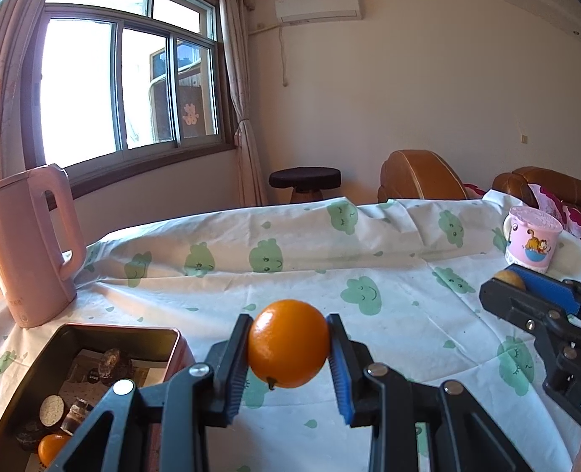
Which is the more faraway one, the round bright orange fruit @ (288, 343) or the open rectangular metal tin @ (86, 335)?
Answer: the open rectangular metal tin
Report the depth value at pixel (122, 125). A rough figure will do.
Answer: roughly 1.11 meters
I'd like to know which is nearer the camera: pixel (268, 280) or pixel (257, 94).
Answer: pixel (268, 280)
